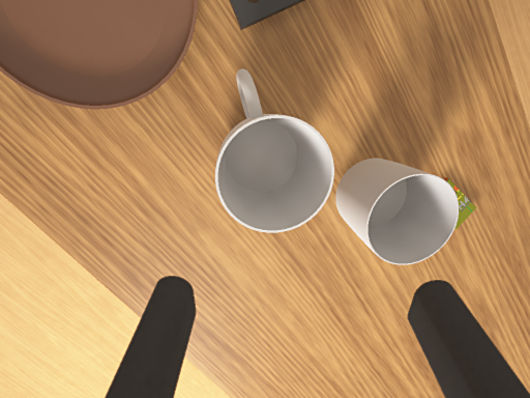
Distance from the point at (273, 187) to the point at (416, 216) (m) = 0.16
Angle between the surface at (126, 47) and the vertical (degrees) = 90
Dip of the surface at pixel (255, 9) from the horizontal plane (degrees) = 0
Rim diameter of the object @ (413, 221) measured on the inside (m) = 0.09
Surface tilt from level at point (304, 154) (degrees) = 81
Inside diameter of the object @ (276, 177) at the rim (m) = 0.09
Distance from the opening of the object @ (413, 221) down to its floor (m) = 0.08
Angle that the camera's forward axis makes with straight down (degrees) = 20
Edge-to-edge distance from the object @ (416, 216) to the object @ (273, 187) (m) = 0.05
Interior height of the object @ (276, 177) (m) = 0.08
